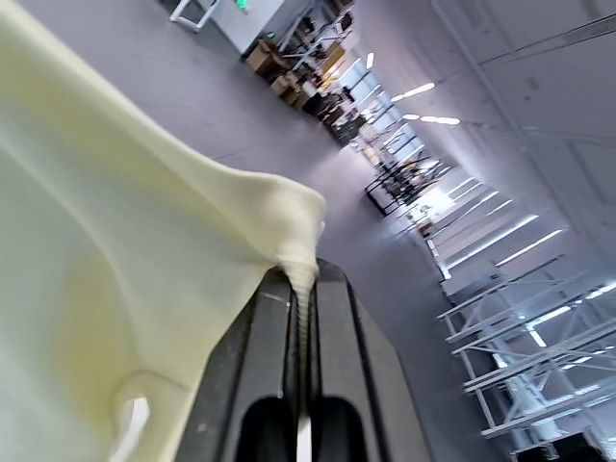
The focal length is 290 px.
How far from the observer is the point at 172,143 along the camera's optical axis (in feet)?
0.272

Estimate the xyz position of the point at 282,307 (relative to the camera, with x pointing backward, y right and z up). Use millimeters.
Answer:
(-69, -6, -14)

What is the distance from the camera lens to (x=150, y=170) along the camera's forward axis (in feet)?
0.301

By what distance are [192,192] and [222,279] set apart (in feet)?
0.101

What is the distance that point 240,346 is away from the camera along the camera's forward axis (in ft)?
0.202

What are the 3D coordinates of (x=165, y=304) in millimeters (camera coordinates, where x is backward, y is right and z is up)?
(-120, -58, -23)

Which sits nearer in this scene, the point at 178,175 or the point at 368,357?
the point at 368,357

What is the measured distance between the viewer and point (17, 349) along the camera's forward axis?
16.1 cm

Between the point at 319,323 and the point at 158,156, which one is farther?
the point at 158,156

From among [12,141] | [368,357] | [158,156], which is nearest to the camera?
[368,357]

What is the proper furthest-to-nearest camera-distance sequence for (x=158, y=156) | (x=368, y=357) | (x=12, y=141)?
(x=12, y=141), (x=158, y=156), (x=368, y=357)

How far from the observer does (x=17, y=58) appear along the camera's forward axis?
0.321 feet

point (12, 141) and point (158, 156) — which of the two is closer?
point (158, 156)

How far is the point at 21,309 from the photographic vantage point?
15.6cm

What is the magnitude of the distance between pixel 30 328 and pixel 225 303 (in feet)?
0.457

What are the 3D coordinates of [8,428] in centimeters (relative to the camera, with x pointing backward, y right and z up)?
(-15.3, -16.4, -9.9)

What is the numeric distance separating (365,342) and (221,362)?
3.0 cm

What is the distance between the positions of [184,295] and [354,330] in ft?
0.251

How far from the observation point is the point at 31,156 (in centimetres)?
12.5

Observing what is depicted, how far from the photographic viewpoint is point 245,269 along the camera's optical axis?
3.67 inches

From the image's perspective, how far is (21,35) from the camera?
0.306 feet

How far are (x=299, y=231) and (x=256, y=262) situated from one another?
0.018m
